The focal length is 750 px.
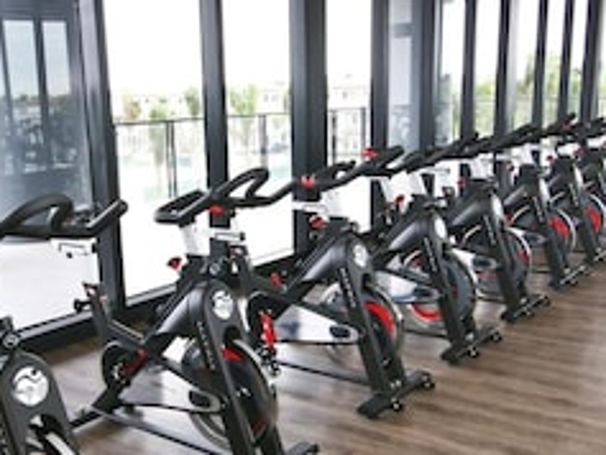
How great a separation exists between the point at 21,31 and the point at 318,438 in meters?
4.21

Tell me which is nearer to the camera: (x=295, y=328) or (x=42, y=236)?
(x=42, y=236)

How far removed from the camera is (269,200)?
10.8ft

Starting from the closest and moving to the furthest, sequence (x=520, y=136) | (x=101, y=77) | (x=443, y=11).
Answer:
(x=101, y=77) < (x=520, y=136) < (x=443, y=11)

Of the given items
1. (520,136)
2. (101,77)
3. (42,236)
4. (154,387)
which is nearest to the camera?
(42,236)

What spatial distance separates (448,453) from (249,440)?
2.72 ft

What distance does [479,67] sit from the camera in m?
8.67

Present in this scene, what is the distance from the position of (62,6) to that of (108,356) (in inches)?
144

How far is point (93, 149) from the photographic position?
417cm

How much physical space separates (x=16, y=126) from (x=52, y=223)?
414cm

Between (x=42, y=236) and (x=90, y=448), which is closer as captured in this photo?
(x=42, y=236)

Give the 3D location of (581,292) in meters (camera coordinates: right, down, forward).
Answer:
(1.86, 0.46, 5.26)

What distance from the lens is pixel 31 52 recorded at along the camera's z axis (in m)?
5.74

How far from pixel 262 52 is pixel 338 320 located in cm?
277

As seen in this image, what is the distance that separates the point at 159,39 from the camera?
5.06 metres

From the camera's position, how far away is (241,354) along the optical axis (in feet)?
8.64

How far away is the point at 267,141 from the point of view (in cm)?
599

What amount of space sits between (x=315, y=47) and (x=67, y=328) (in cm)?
272

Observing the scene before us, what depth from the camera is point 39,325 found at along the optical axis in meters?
4.13

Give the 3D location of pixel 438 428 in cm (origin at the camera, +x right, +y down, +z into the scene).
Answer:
(56, 85, 314)

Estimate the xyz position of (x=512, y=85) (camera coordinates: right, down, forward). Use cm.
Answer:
(244, -164, 938)

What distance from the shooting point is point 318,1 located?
5536 mm
